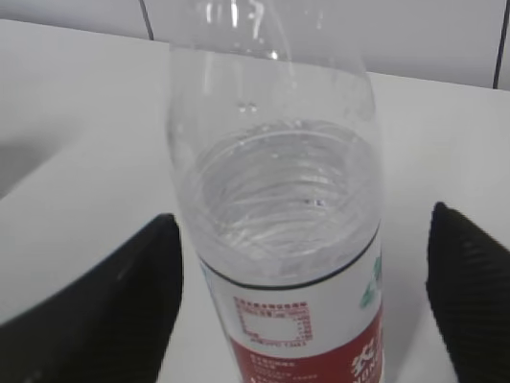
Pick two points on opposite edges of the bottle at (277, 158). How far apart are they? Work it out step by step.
Actual size ≈ 17.3 cm
Opposite edges: (172, 160), (379, 158)
Apparent size = √((379 - 172)² + (160 - 158)²) = 207 px
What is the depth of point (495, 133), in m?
0.392
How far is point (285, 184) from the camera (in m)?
0.126
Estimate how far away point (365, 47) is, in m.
0.493
